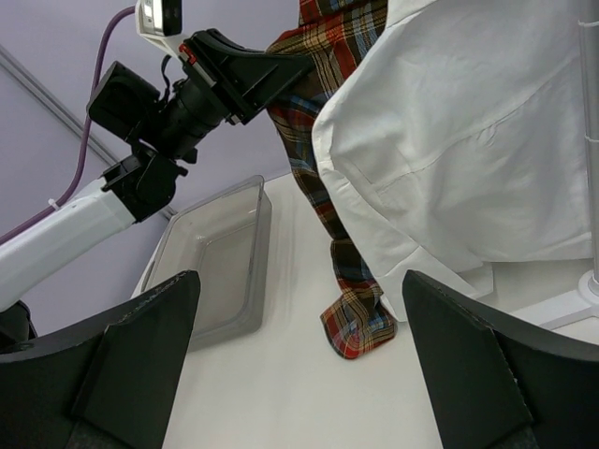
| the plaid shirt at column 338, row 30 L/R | right |
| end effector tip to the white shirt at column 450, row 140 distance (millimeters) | 243 |
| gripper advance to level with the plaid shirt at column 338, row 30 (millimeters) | 291 |
